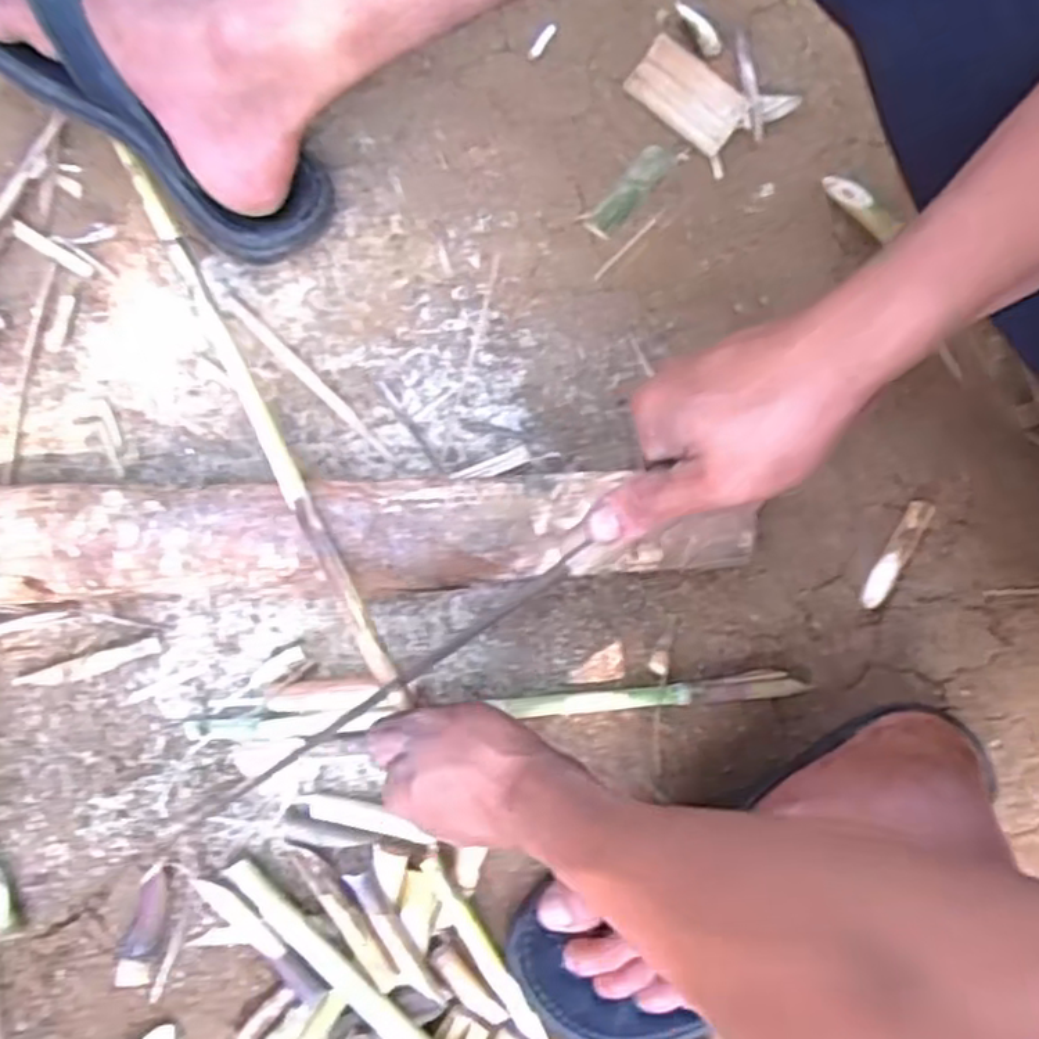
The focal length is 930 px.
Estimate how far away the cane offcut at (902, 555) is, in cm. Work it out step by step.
Endpoints: (927, 500), (865, 609)
Physical span ~ 7.7 cm
Apparent span = sqrt((927 - 865)**2 + (609 - 500)**2) = 125 px
Depth = focal length * physical span / apparent span = 930 * 7.7 / 125 = 57.3 cm
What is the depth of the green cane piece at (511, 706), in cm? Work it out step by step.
Endpoints: (184, 729), (806, 682)
Physical span ~ 36.6 cm
Apparent span = sqrt((806 - 184)**2 + (729 - 682)**2) = 624 px
Depth = focal length * physical span / apparent span = 930 * 36.6 / 624 = 54.5 cm
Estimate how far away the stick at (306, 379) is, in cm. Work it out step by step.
Endpoints: (224, 295), (394, 465)
Physical span ~ 15.2 cm
Apparent span = sqrt((394 - 224)**2 + (465 - 295)**2) = 240 px
Depth = focal length * physical span / apparent span = 930 * 15.2 / 240 = 58.9 cm
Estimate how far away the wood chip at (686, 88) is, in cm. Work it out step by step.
Endpoints: (649, 46), (748, 126)
Physical span ~ 8.8 cm
Apparent span = sqrt((748 - 649)**2 + (126 - 46)**2) = 127 px
Depth = focal length * physical span / apparent span = 930 * 8.8 / 127 = 64.4 cm
